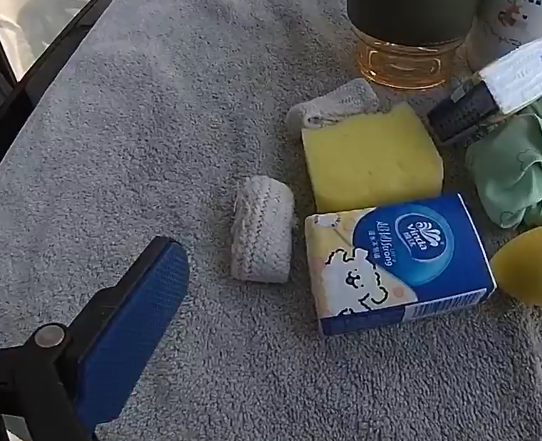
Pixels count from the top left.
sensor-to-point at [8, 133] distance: 30 centimeters
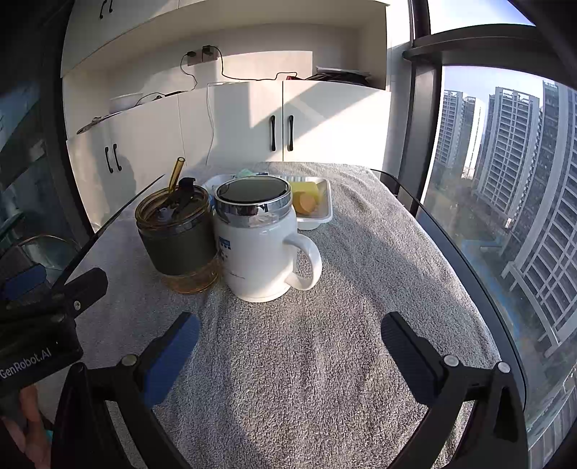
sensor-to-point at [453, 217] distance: 83 centimeters
